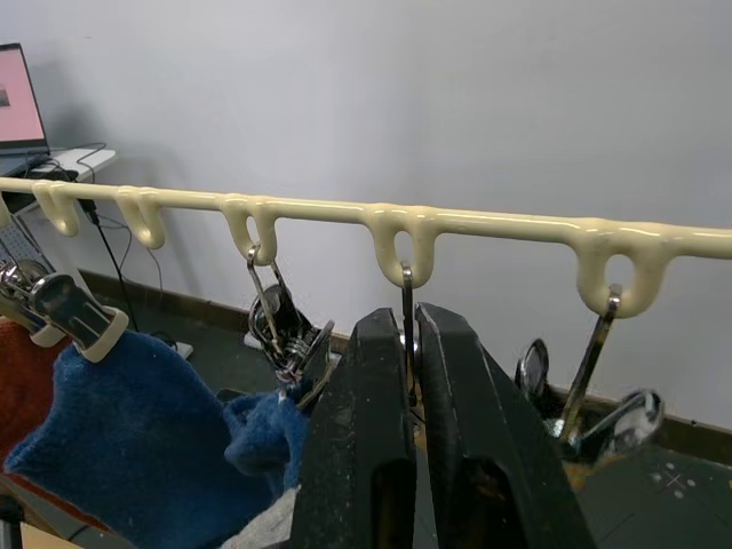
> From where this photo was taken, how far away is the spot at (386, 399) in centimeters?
6.8
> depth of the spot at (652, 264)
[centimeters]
9.9
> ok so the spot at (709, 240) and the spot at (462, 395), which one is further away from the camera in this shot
spot at (709, 240)
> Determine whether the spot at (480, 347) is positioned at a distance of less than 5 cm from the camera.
no
